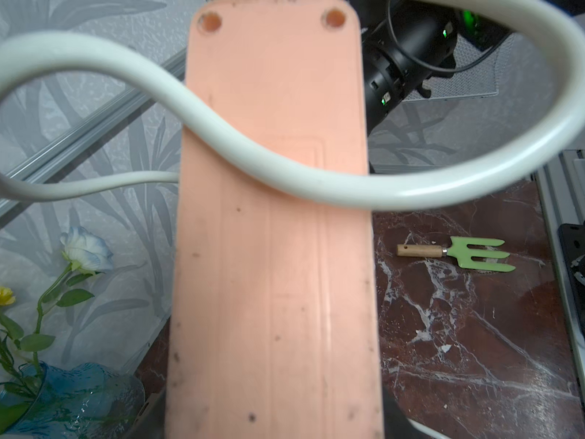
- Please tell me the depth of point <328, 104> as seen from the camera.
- Roughly 7.0 cm from the viewpoint.
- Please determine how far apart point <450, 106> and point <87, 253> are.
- They're about 81.6 cm apart.
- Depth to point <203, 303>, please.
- Approximately 6.0 cm.
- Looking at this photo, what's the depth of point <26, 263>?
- About 36.4 cm from the camera.
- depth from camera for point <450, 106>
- That's 62.5 cm.
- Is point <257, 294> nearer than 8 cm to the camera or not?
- yes
